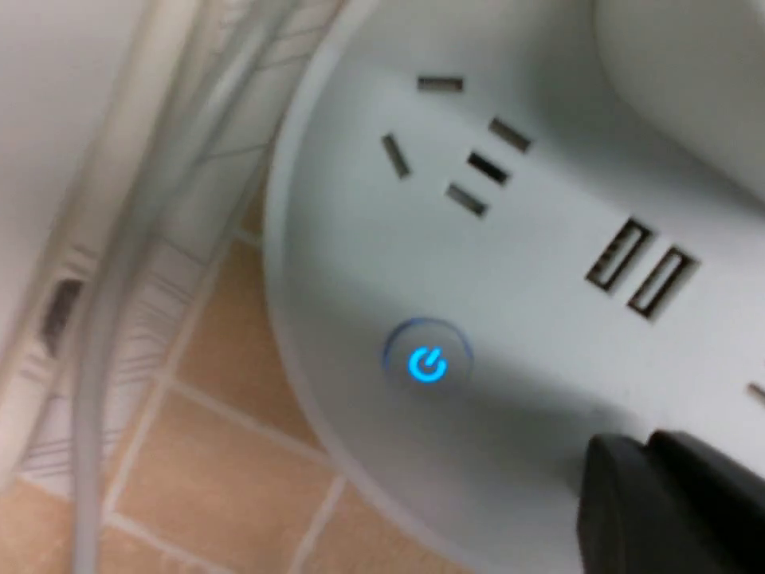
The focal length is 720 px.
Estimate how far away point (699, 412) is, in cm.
13.1
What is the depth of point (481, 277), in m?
0.129
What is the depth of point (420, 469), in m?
0.140
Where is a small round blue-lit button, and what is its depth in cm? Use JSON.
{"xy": [429, 357], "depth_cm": 13.3}
